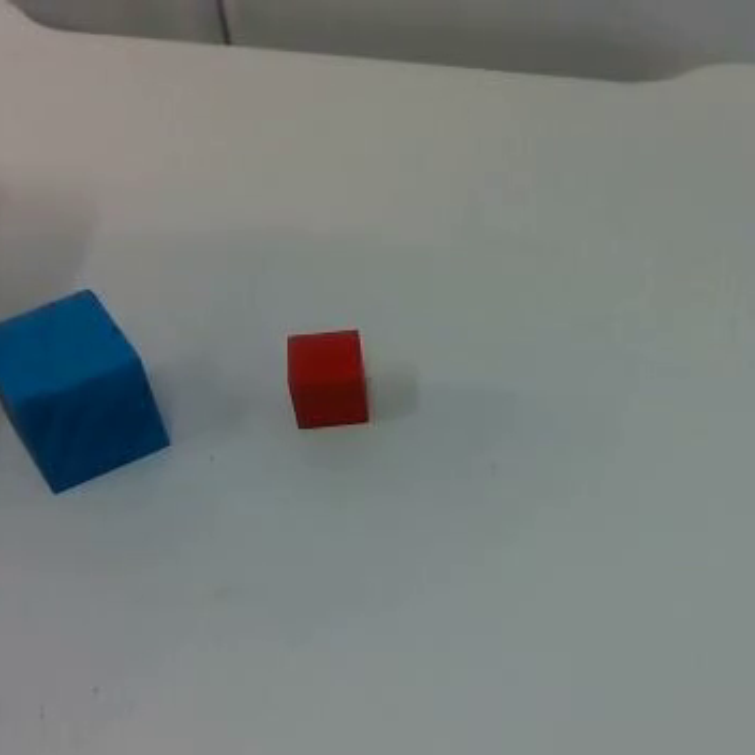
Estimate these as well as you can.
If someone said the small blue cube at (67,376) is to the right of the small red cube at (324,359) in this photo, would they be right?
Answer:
no
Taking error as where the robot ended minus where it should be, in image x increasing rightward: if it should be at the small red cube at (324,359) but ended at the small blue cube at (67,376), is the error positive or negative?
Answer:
negative
